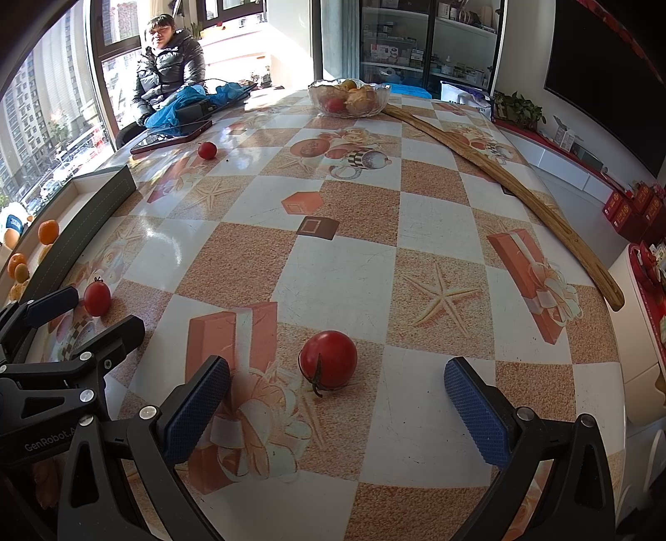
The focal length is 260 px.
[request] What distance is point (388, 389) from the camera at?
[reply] About 10.6 cm
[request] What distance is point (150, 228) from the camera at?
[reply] About 17.4 cm
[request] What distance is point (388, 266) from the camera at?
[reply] About 14.8 cm
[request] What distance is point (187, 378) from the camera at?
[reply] About 10.6 cm
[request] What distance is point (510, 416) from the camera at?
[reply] About 6.0 cm
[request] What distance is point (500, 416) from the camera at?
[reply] About 6.1 cm
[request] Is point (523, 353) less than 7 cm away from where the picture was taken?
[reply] No
